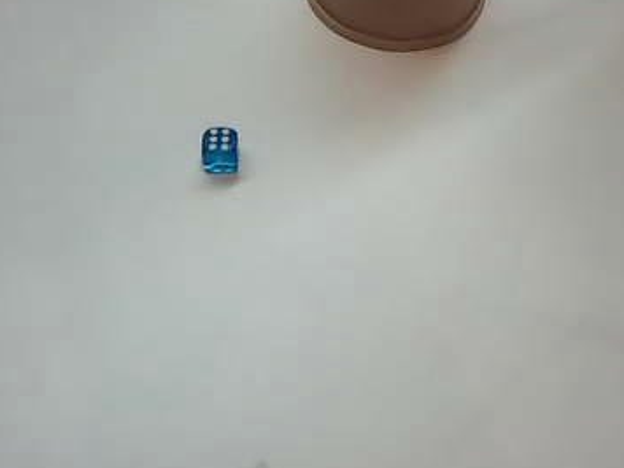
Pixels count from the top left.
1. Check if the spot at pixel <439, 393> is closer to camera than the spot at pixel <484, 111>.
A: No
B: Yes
B: Yes
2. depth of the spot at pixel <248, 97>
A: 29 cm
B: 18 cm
A: 29 cm
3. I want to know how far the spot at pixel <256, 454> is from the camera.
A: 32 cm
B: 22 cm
B: 22 cm
